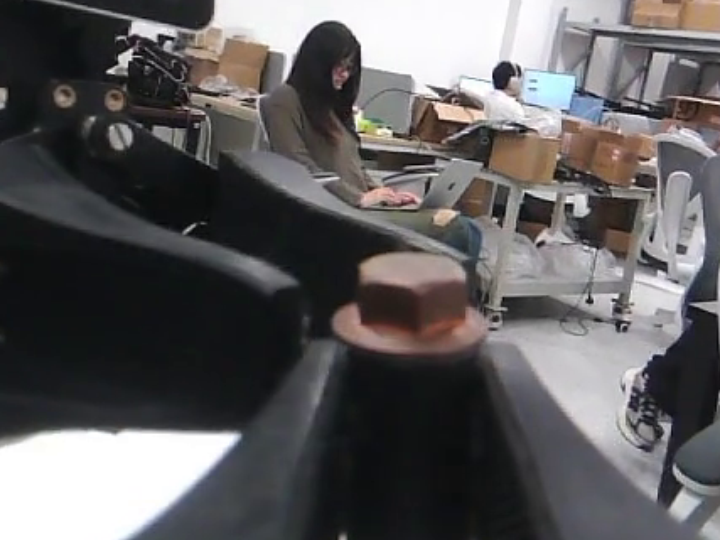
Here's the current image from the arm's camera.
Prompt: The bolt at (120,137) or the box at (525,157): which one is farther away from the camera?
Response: The box lies farther out.

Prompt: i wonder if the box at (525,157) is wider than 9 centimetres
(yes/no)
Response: yes

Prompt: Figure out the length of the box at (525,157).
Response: I make the box at (525,157) about 29.7 centimetres.

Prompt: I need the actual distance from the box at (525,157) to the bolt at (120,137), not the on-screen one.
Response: Straight line: 356.1 centimetres.

